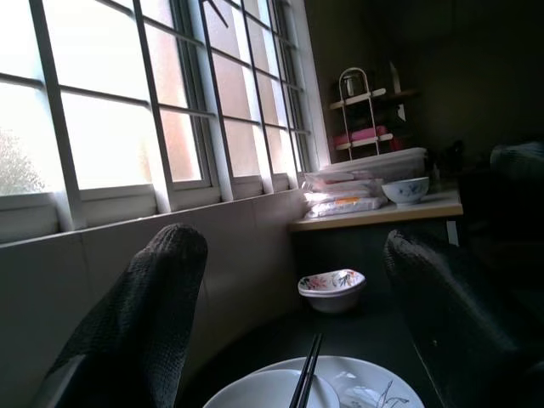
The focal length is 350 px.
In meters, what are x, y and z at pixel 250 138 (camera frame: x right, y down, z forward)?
(-0.063, -0.174, 0.946)

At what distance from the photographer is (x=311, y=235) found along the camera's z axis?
2.821 feet

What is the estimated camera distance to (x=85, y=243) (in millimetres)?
408

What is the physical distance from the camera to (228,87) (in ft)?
2.889

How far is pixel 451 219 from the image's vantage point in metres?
0.743

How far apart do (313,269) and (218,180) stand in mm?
322

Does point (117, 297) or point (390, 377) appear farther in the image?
point (390, 377)

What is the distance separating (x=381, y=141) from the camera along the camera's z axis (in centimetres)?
123.5

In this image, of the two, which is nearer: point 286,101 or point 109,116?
point 109,116

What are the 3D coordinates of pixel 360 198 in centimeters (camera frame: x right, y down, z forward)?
(22.0, -1.2, 88.0)

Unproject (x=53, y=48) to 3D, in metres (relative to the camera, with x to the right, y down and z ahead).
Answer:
(-0.308, -0.216, 0.486)

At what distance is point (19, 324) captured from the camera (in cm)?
33.7

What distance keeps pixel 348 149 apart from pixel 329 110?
0.543 ft

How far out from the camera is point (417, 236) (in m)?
0.090

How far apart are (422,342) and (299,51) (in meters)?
1.315

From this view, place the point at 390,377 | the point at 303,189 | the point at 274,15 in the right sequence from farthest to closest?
the point at 274,15, the point at 303,189, the point at 390,377

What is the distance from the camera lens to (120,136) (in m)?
0.578

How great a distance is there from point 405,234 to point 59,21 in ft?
1.957

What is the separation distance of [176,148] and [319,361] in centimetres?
48.9

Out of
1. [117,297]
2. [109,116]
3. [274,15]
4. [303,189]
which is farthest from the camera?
[274,15]

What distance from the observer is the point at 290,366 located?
417 mm

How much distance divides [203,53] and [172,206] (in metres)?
0.384

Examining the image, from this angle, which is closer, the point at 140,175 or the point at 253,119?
the point at 140,175
